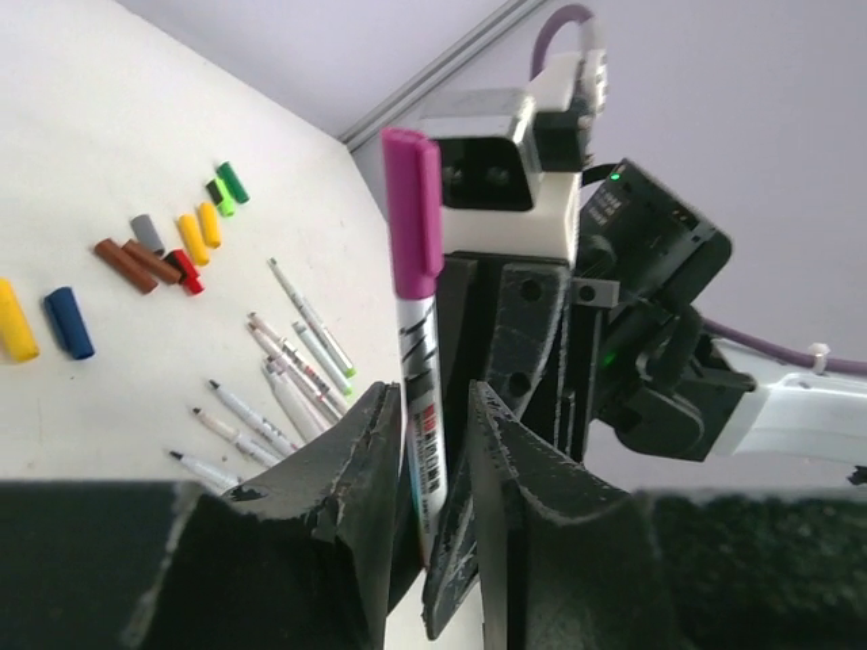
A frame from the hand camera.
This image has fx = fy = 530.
Operator: How much approach distance remains between the fingertips and the white pen at x=245, y=443 (cm)?
Robot: Roughly 8.3 centimetres ahead of the tips.
Operator: Is the gap between the fingertips and the yellow cap at x=16, y=335 smaller than 30 centimetres? Answer yes or no.
Robot: Yes.
Operator: Where is the white pen at x=245, y=443 left-right relative to the gripper fingers, and how far (cm)?
Robot: About 12.5 centimetres left.
